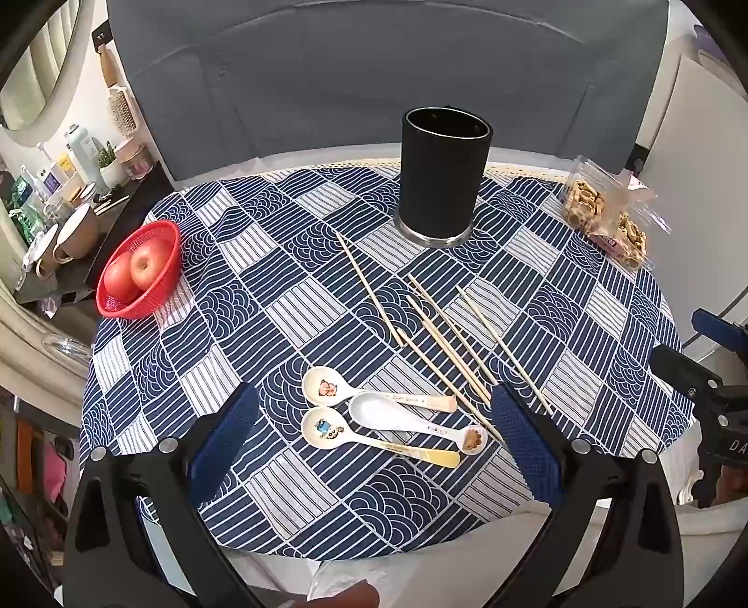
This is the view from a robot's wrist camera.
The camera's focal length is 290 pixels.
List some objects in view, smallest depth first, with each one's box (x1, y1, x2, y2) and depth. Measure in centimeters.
white plastic spoon: [301, 407, 460, 468]; 25.9 cm
black cylindrical container: [394, 107, 493, 247]; 26.4 cm
white plastic spoon: [348, 391, 488, 456]; 26.8 cm
white plastic spoon: [302, 366, 457, 413]; 28.4 cm
wooden chopstick: [406, 295, 490, 405]; 29.8 cm
red apple: [130, 238, 173, 290]; 30.5 cm
red plastic basket: [96, 220, 181, 319]; 30.8 cm

